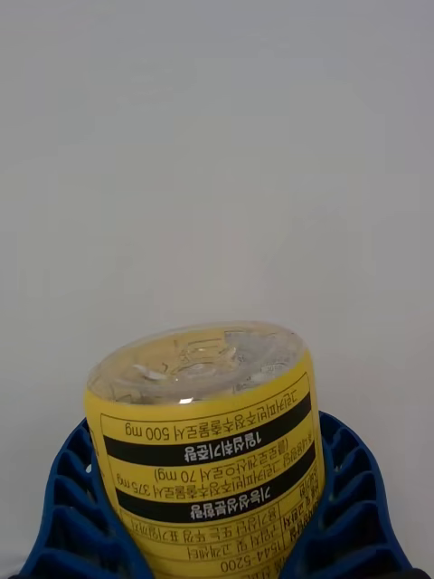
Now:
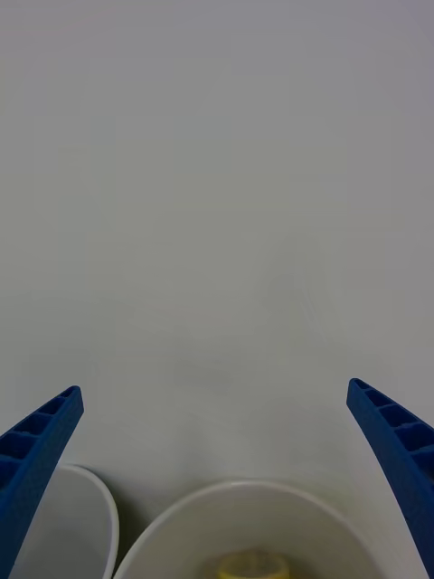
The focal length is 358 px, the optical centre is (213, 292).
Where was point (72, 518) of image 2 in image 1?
out of view
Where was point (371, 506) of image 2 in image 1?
out of view
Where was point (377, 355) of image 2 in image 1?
[417, 413]
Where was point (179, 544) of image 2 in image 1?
out of view
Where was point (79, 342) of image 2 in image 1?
[57, 424]
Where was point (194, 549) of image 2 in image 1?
out of view
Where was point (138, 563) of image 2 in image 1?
out of view
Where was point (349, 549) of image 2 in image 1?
out of view
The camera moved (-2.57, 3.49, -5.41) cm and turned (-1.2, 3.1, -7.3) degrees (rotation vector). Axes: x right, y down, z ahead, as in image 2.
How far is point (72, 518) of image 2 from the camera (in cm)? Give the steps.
Same point in image 1: out of view, so can't triangulate
Depth by eye: about 37.9 cm
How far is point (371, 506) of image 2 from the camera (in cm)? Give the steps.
Same point in image 1: out of view, so can't triangulate
Depth by eye: about 31.7 cm
